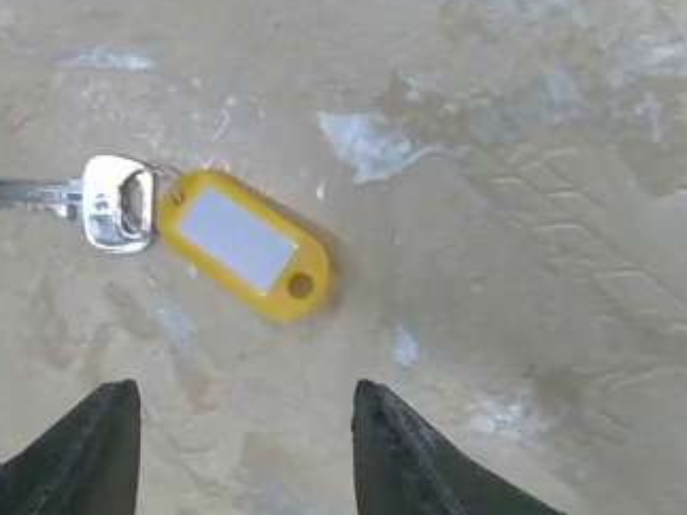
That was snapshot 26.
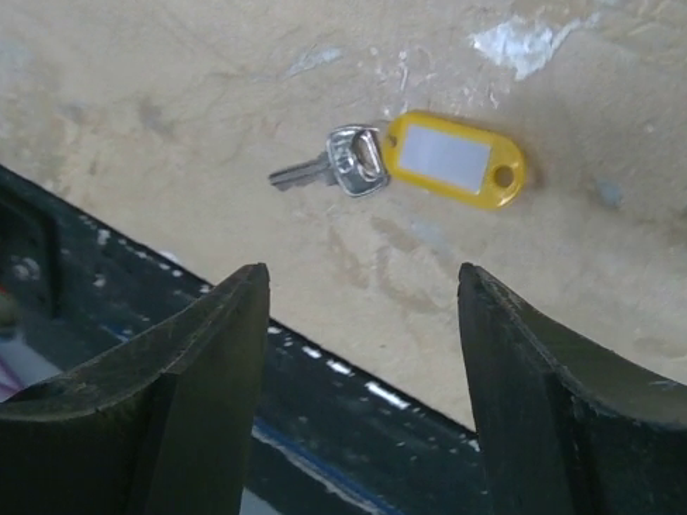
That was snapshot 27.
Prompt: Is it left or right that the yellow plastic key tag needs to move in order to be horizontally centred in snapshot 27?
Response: Left.

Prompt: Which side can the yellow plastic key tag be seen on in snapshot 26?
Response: Left.

